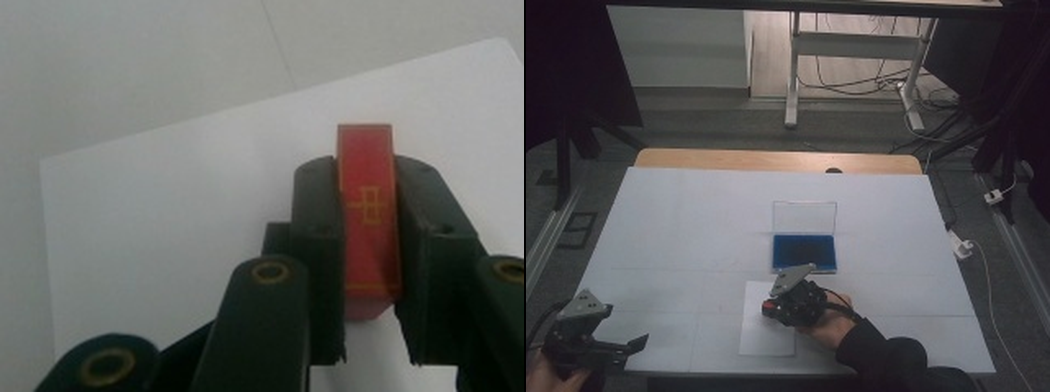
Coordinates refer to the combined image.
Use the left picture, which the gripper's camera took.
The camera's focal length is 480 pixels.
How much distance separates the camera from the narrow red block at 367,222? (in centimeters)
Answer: 8.8 cm
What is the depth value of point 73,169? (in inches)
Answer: 5.7 in
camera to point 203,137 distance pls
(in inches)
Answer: 5.6 in
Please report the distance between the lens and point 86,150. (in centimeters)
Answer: 14.6 cm
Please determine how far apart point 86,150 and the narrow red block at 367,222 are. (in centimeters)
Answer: 9.3 cm
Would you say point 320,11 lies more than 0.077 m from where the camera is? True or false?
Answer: True
